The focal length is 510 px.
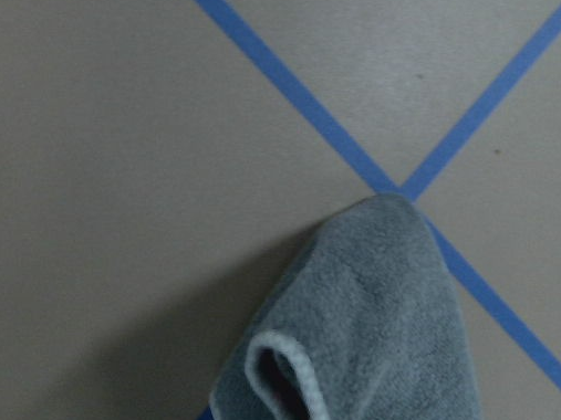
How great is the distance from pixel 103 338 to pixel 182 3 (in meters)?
0.139

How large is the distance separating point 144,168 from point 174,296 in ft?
0.175

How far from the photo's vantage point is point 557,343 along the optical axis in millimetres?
261

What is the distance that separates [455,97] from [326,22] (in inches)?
2.85

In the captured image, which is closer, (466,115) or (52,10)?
(52,10)

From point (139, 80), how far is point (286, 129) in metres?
0.064

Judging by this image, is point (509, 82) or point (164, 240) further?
point (509, 82)

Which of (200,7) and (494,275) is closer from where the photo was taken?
(200,7)

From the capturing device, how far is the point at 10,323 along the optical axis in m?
0.192

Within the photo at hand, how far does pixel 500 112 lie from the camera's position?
253 millimetres

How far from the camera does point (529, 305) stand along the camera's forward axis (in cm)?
25.7

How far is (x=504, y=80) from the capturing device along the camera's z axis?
0.833 ft

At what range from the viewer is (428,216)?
24.1cm

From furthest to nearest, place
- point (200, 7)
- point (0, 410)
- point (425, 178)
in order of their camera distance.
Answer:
point (425, 178)
point (200, 7)
point (0, 410)

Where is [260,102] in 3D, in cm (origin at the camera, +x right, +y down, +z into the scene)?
(-0.9, -4.6, 21.9)

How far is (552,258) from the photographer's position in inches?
10.27

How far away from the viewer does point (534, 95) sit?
0.849 feet

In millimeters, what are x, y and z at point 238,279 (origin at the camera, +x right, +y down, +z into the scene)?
(-18, 29, 216)

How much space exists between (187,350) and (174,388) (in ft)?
0.051

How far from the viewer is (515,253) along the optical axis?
0.835 ft

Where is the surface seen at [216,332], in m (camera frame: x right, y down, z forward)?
(-0.027, 0.051, 0.213)

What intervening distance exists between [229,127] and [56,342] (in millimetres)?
108

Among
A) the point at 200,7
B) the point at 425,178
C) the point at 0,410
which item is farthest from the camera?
the point at 425,178
